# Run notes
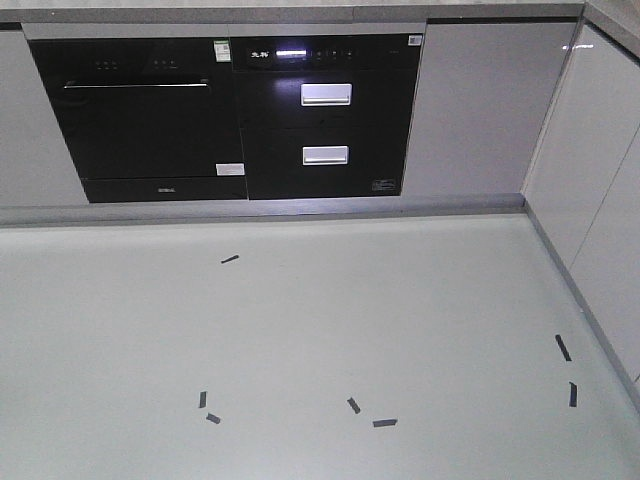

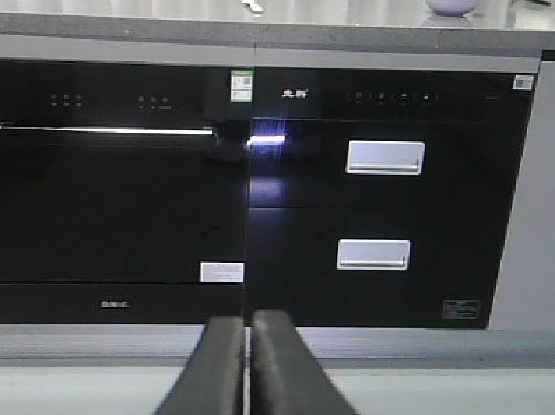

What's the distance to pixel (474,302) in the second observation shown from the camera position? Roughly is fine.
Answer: 1.7 meters
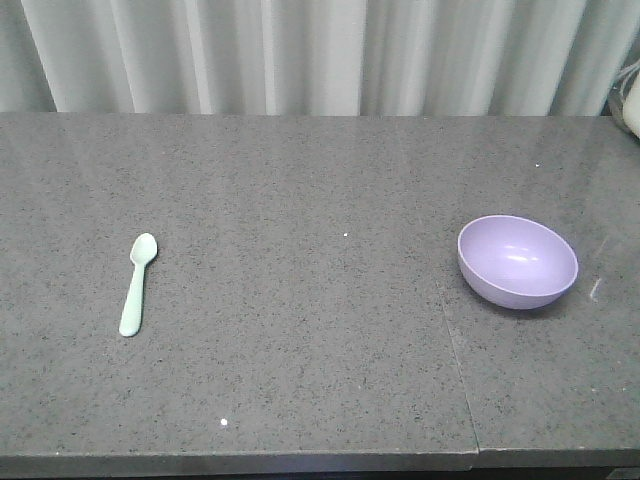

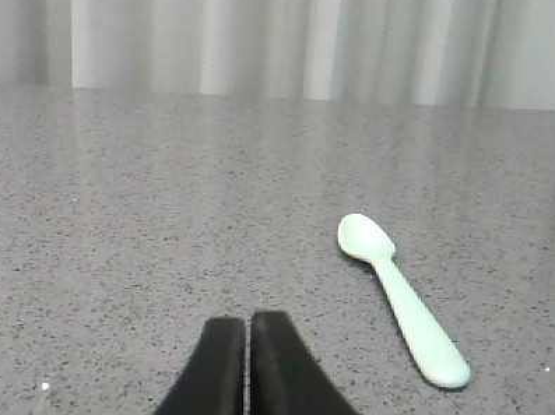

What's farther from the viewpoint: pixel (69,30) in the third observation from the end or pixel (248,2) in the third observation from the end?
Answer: Pixel (248,2) in the third observation from the end
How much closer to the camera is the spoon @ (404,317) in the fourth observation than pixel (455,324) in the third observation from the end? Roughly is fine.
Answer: 1.4 meters
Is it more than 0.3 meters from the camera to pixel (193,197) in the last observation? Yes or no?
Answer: Yes
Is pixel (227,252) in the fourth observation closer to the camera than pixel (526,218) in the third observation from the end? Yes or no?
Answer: Yes
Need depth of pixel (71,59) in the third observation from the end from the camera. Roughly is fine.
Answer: 1.3 meters
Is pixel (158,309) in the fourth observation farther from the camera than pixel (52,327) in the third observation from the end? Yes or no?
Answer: No
